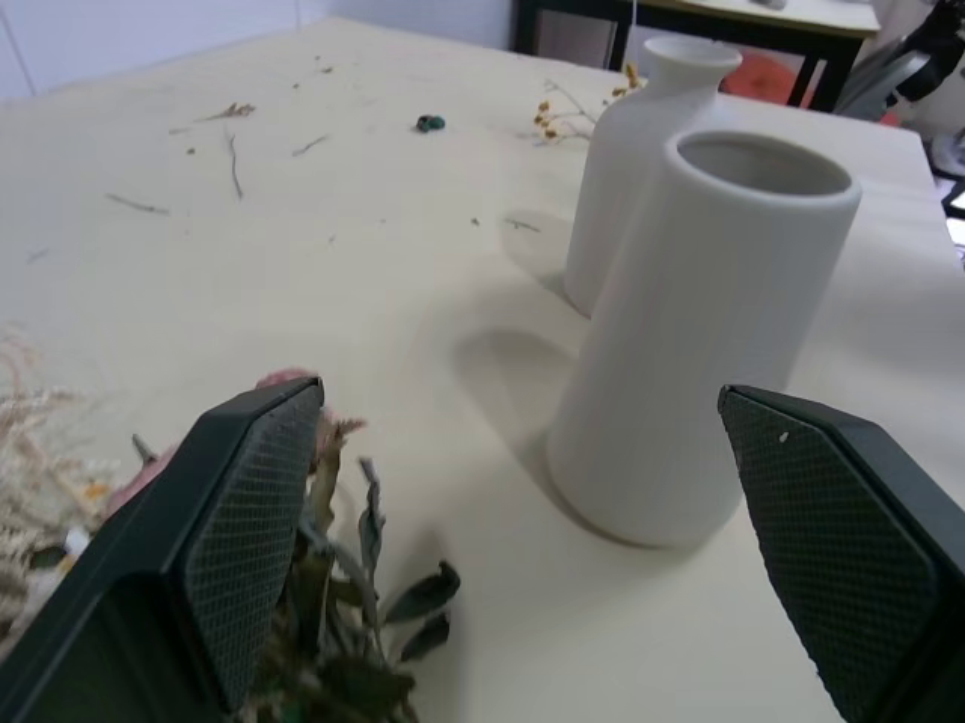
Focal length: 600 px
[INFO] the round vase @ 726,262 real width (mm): 65
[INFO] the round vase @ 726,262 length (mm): 147
